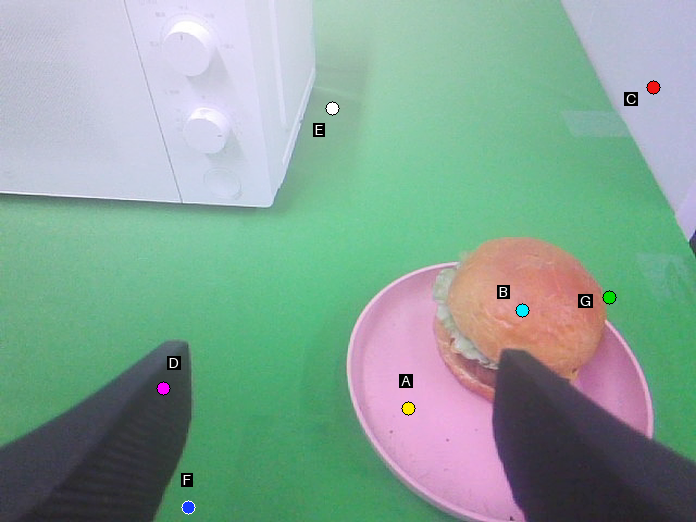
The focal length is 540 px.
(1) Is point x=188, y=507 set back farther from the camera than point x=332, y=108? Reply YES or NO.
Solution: NO
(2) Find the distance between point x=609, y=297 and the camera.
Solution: 46.9 cm
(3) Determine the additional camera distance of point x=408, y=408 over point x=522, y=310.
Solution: 6.1 cm
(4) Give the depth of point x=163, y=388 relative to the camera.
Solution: 10.0 cm
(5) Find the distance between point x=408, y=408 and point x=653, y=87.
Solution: 45.9 cm
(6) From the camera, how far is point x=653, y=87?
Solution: 59.9 cm
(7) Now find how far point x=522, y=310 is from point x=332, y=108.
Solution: 44.8 cm
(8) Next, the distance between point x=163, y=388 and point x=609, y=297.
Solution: 45.1 cm
